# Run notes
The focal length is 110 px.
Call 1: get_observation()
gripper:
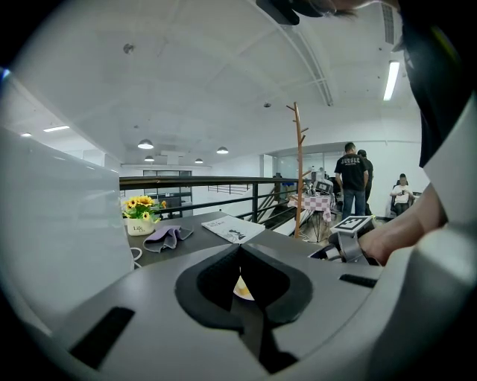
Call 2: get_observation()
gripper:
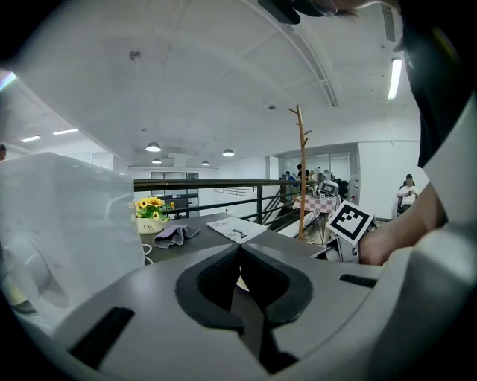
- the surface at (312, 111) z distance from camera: 294 cm
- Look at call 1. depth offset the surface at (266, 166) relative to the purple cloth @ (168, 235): 480 cm
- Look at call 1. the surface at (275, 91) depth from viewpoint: 251 cm
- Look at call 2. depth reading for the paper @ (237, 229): 53 cm
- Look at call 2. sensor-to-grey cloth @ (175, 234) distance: 41 cm
